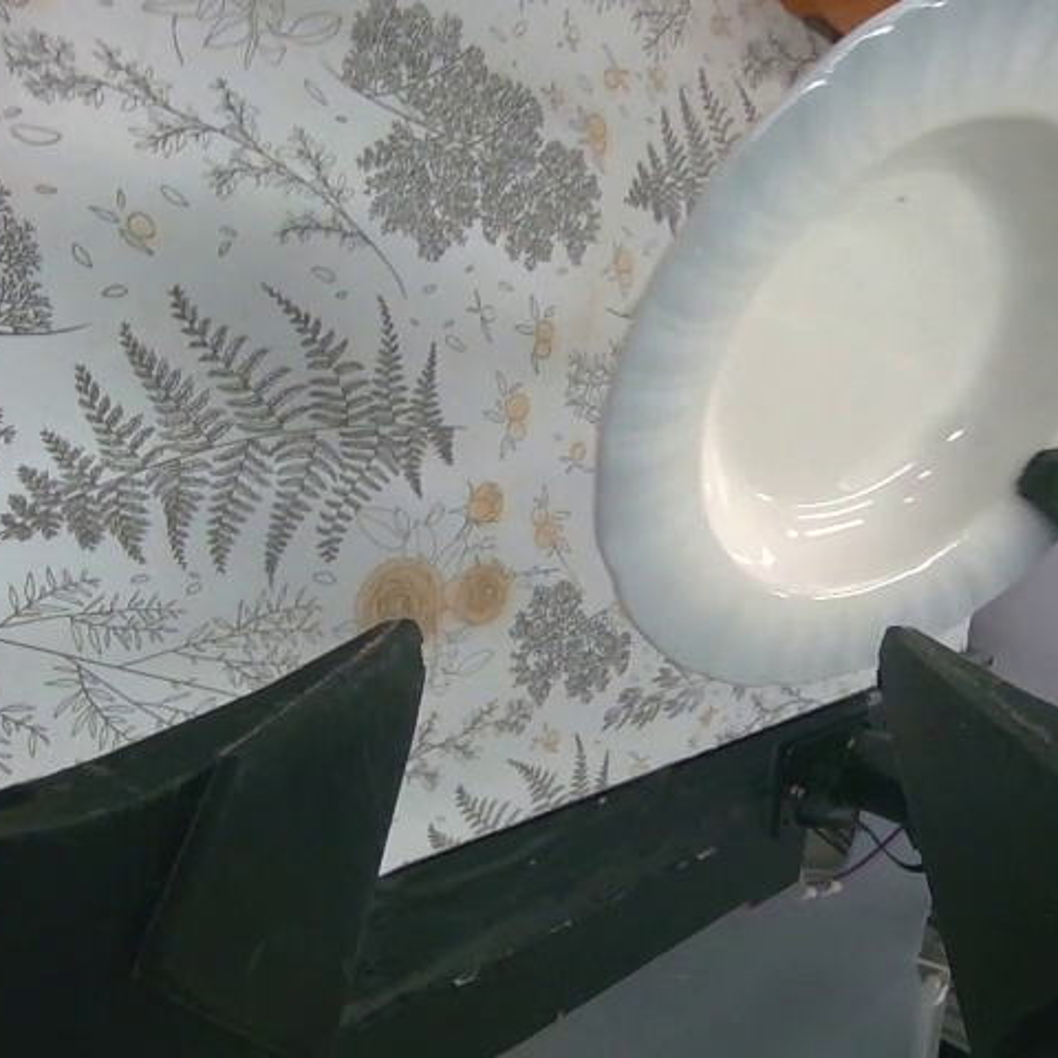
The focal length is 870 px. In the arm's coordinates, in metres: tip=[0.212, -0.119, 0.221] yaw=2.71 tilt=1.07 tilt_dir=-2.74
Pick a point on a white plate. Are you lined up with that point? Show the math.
White plate: pixel (942, 276)
Spot straight below the gripper: (166, 524)
Gap right in the image ≈ 0.111 m
Gap up in the image ≈ 0.072 m
Image right, in the arm's axes = (cos(yaw), sin(yaw)) = (cos(2.71), sin(2.71)) = (-0.908, 0.418)
Image up, in the arm's axes = (-sin(yaw), cos(yaw)) = (-0.418, -0.908)
Move = gap right × image right + gap up × image up = 0.111 × (-0.908, 0.418) + 0.072 × (-0.418, -0.908) = (-0.131, -0.019) m
Target = tip + move = (0.212, -0.119) + (-0.131, -0.019) = (0.081, -0.138) m
Distance to move = √((-0.131)² + (-0.019)²) = 0.132 m
Lined up (within 0.02 m)? 0.132 ≥ 0.02, so no
